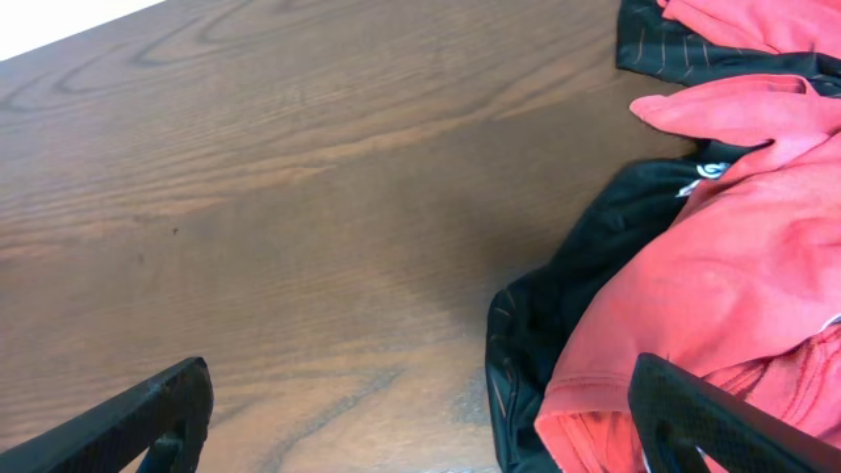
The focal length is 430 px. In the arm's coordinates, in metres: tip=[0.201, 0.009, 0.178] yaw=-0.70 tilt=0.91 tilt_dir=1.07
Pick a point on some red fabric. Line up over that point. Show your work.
Red fabric: at (710, 264)
Where the gripper would land: (491, 424)
Offset right in the image ≈ 0.130 m
Offset up in the image ≈ 0.080 m
Image right, in the arm's axes = (cos(yaw), sin(yaw)) = (cos(-0.70), sin(-0.70)) = (0.765, -0.644)
Image up, in the arm's axes = (-sin(yaw), cos(yaw)) = (0.644, 0.765)
Move = offset right * image right + offset up * image up = 0.130 * (0.765, -0.644) + 0.080 * (0.644, 0.765) = (0.151, -0.023) m
Target = tip + move = (0.201, 0.009) + (0.151, -0.023) = (0.352, -0.014) m
Length of the move = sqrt(0.151^2 + (-0.023)^2) = 0.153 m
Already lined up (within 0.02 m)? 0.153 >= 0.02, so no
